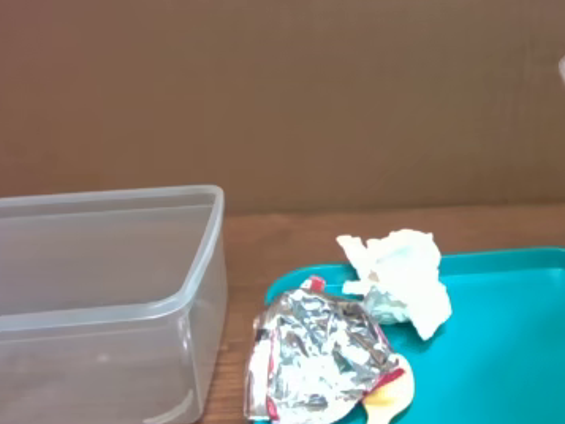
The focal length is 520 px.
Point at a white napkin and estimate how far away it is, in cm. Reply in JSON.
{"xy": [396, 263], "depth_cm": 38.6}
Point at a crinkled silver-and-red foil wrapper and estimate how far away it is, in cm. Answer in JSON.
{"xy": [322, 356], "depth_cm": 31.7}
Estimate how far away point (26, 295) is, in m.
0.434
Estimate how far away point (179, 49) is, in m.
0.530
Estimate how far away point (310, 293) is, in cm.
34.9
